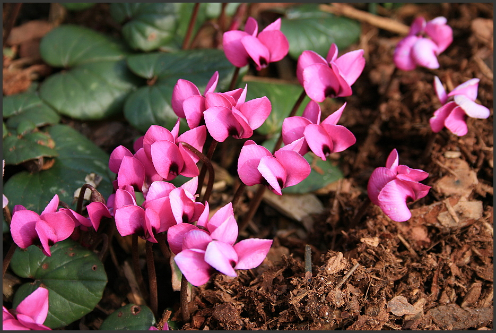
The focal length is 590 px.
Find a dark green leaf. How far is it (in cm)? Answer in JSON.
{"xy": [61, 279], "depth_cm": 20.8}
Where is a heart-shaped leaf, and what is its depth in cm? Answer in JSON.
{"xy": [61, 172], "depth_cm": 24.4}
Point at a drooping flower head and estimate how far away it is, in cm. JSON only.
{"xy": [318, 131], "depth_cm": 19.5}
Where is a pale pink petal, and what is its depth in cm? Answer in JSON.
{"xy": [396, 200], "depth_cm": 19.8}
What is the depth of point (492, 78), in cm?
30.3
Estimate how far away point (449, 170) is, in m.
0.25
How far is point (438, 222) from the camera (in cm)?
23.7
